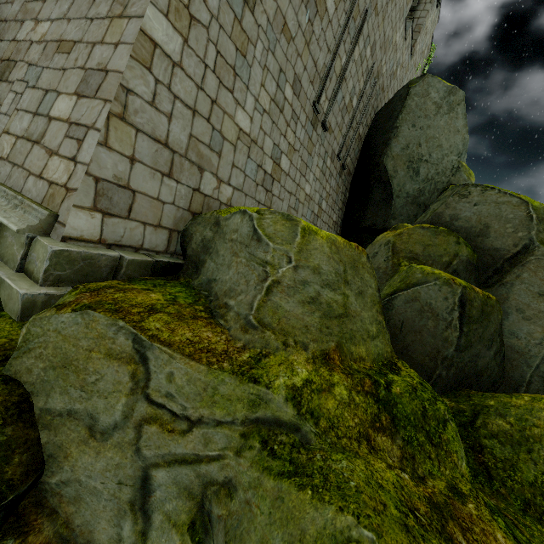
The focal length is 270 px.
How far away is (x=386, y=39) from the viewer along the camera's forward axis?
10.4 meters

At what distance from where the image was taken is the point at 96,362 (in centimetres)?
178

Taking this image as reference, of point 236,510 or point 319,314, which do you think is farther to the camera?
point 319,314

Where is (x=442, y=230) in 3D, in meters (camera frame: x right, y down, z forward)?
(2.84, -0.69, 4.54)

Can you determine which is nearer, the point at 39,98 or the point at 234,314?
the point at 234,314

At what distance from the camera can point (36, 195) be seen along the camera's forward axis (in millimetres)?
3148

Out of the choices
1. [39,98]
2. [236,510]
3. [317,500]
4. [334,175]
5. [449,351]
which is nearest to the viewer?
[317,500]

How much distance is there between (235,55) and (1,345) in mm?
5022

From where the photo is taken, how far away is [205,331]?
6.89 ft

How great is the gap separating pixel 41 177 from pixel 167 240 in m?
1.57

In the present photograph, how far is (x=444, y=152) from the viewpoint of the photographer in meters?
10.8

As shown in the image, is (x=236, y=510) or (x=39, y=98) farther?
(x=39, y=98)

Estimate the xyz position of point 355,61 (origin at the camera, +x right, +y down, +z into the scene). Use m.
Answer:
(2.73, -6.87, 8.88)

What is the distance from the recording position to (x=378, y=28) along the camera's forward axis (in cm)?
941

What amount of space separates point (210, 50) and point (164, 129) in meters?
1.54

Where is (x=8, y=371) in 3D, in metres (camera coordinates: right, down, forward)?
(-1.75, 0.66, 1.81)

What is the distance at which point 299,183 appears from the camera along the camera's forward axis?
789 centimetres

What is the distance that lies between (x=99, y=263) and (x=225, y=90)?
344 cm

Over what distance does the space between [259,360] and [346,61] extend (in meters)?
10.0

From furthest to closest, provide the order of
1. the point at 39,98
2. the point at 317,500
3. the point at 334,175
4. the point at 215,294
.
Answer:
the point at 334,175
the point at 39,98
the point at 215,294
the point at 317,500

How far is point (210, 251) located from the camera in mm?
3520

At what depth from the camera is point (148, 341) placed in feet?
5.91

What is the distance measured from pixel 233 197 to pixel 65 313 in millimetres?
3805
